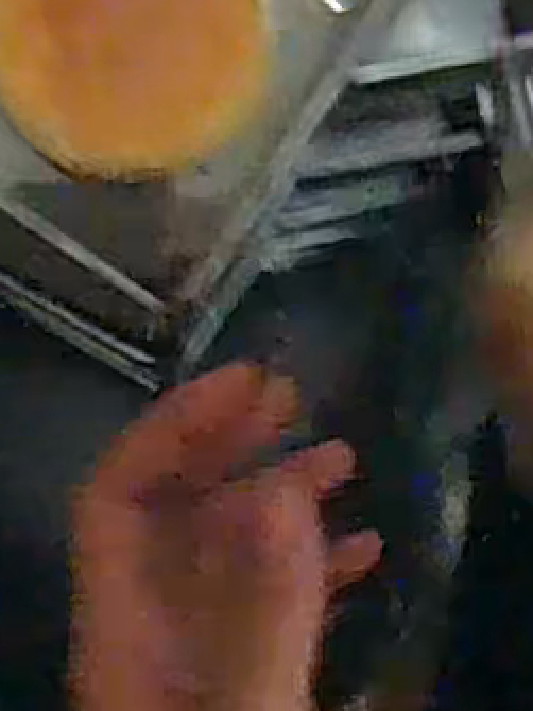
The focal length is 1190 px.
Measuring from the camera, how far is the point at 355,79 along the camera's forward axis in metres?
0.478

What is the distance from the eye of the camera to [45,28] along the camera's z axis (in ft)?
1.419

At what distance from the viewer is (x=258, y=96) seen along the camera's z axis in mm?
462

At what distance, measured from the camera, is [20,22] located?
0.430 meters

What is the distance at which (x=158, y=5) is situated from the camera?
442 millimetres

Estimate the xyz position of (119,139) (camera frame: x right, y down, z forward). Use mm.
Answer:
(-55, -81, 449)

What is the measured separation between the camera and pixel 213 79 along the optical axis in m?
0.454

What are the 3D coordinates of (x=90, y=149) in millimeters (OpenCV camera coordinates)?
(-66, -77, 446)

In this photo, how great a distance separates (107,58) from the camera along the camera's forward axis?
44.2 centimetres

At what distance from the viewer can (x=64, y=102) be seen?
1.444 ft

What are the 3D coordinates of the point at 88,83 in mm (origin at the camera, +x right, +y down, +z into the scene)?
(-66, -100, 441)

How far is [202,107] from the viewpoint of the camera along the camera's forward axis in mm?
455
